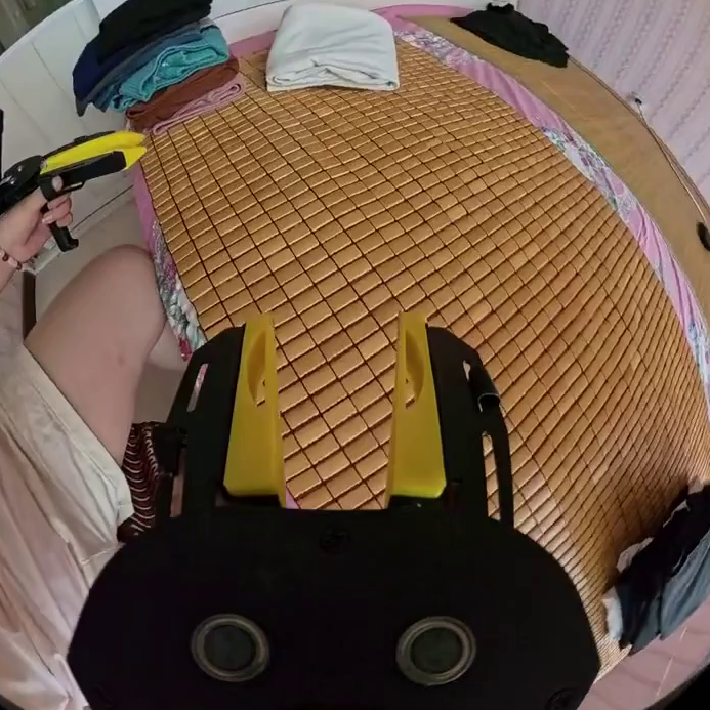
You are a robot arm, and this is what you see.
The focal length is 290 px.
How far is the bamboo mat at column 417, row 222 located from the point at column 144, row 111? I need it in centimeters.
55.6 cm

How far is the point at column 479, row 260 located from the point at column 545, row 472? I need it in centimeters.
30.2 cm

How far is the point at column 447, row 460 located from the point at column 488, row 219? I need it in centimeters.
43.2 cm

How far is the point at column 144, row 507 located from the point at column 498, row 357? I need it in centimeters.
50.1 cm

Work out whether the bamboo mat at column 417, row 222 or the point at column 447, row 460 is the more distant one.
the bamboo mat at column 417, row 222

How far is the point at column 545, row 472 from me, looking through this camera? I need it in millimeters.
318 mm

